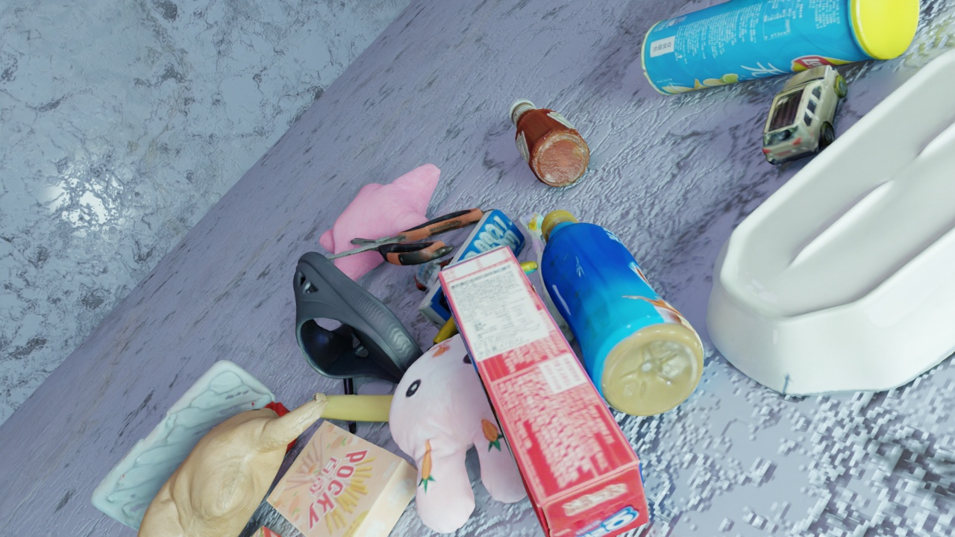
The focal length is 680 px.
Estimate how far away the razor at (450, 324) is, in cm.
54.6
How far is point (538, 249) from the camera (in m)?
0.565
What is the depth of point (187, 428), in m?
0.642
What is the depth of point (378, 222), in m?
0.847
